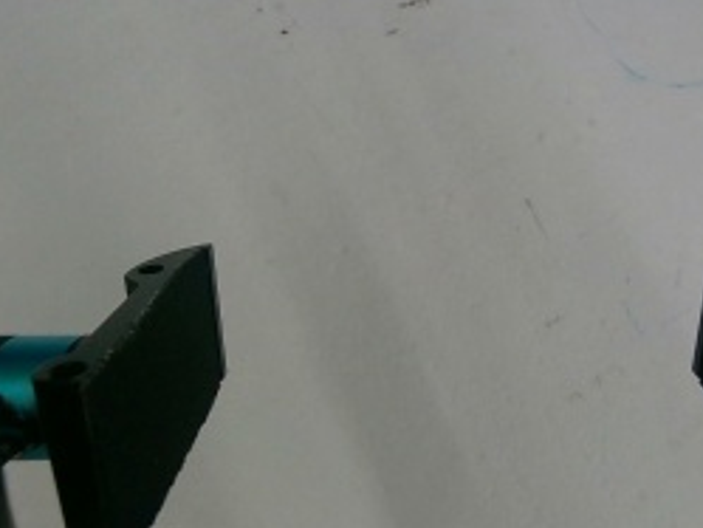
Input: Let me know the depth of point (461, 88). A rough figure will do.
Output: ~23 cm
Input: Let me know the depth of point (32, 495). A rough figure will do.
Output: ~21 cm
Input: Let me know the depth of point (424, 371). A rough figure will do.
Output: ~22 cm
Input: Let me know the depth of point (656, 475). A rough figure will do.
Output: ~21 cm
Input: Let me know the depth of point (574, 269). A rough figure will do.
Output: ~22 cm
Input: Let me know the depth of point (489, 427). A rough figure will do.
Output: ~22 cm
